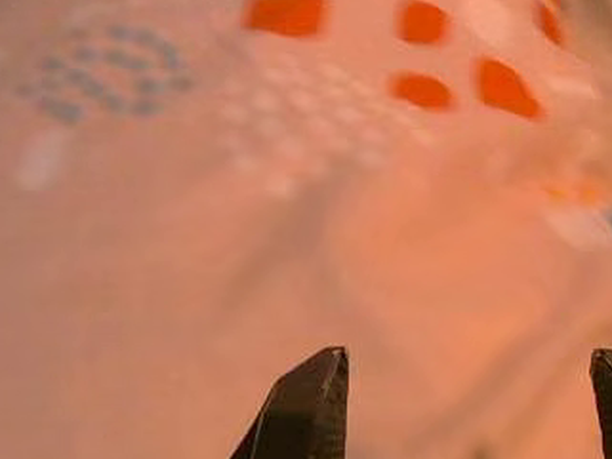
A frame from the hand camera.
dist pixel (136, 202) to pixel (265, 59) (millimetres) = 67
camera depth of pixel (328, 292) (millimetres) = 199
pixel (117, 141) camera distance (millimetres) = 252
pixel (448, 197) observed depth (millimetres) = 222
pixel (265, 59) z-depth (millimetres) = 263
